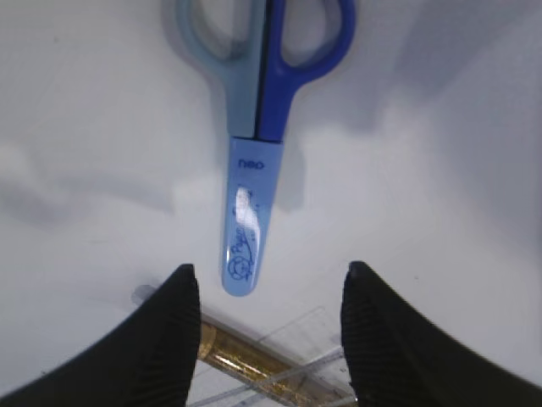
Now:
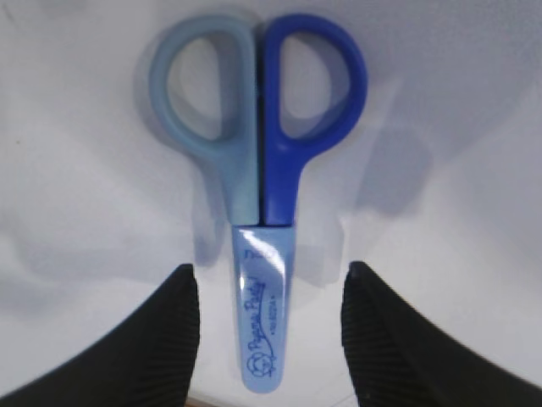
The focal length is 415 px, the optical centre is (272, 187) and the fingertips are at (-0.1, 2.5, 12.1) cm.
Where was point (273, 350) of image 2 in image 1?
[252, 255]
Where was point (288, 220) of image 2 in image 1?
[278, 137]
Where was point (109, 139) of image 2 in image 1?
[135, 45]
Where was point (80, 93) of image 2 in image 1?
out of view
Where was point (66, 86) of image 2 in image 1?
out of view
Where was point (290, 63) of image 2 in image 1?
out of view
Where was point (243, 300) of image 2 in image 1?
[232, 206]
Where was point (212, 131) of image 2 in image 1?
[222, 50]
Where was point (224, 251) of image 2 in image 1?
[221, 158]
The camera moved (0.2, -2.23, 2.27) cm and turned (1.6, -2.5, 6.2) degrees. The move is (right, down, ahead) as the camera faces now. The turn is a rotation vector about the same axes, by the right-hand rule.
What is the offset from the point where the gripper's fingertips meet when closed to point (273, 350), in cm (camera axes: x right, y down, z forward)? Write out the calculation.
Same point in image 1: (252, 255)
Lens distortion: small
With the camera's turn undone = (252, 255) rotated by (-1.6, 2.5, -6.2) degrees = (278, 268)
Shift in y = 268 - 350 = -82 px
Pixels from centre = 268 - 187 = 81 px
Depth = (focal length × move down - pixels from centre × move ahead) / shift = (415 × (-2.23) - 81 × 2.27) / (-82) = (-925.45 - 183.87) / (-82) = -1109.32 / (-82) = 13.5 cm
Right of the camera = (x - centre x) × depth / focal length = (273 - 272) × 13.5 / 415 = 0.0 cm
Down from the camera = (y - centre y) × depth / focal length = (350 - 187) × 13.5 / 415 = 5.3 cm
Offset = (right, down, depth) - fingertips = (0.0, 5.3, 13.5) - (-0.1, 2.5, 12.1) = (0.1, 2.8, 1.4) cm
Would closing now pinch that exact spot? no
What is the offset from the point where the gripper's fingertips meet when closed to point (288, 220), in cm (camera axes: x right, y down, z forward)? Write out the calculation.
Same point in image 1: (278, 137)
Lens distortion: small
With the camera's turn undone = (278, 137) rotated by (-1.6, 2.5, -6.2) degrees = (291, 147)
Shift in y = 147 - 220 = -73 px
Pixels from centre = 147 - 187 = -40 px
Depth = (focal length × move down - pixels from centre × move ahead) / shift = (415 × (-2.23) - (-40) × 2.27) / (-73) = (-925.45 - (-90.8)) / (-73) = -834.65 / (-73) = 11.4 cm
Right of the camera = (x - centre x) × depth / focal length = (288 - 272) × 11.4 / 415 = 0.4 cm
Down from the camera = (y - centre y) × depth / focal length = (220 - 187) × 11.4 / 415 = 0.9 cm
Offset = (right, down, depth) - fingertips = (0.4, 0.9, 11.4) - (-0.1, 2.5, 12.1) = (0.5, -1.6, -0.7) cm
Would closing now pinch that exact spot? maybe
